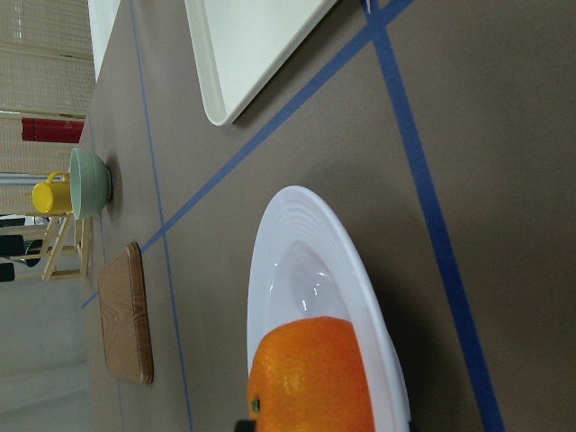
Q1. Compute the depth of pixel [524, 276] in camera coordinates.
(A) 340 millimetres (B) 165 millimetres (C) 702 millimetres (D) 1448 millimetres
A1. (B)

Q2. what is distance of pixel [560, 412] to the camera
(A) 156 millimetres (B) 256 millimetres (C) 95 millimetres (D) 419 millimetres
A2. (A)

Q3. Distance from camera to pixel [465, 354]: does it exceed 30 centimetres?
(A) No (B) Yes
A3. (A)

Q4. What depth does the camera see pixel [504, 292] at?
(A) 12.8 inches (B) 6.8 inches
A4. (B)

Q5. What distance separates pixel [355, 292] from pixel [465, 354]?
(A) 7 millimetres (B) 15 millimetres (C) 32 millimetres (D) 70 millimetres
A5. (D)

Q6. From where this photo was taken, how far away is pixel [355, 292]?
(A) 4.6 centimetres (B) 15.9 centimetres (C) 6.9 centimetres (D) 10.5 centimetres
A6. (B)

